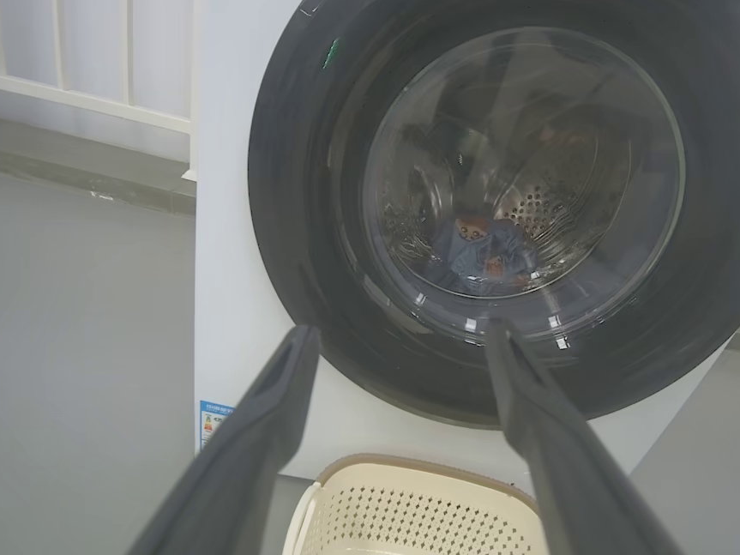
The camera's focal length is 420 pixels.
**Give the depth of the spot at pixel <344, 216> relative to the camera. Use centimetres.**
38.3 centimetres.

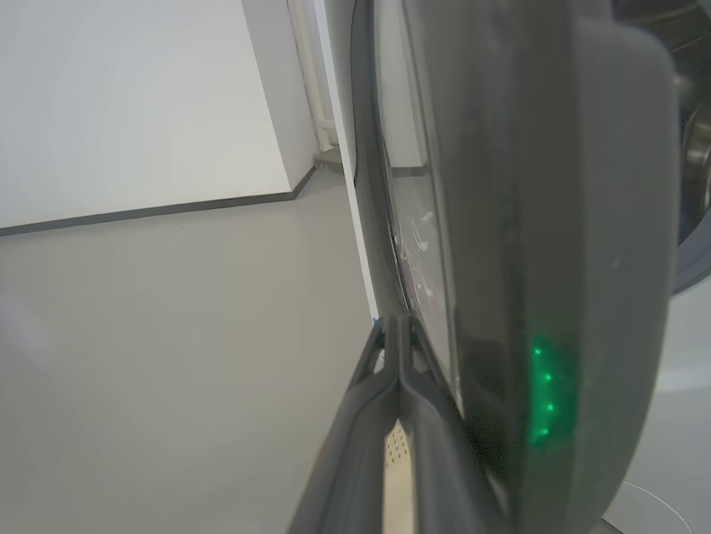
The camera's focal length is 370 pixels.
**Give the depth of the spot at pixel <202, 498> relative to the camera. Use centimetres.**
53.7 centimetres.

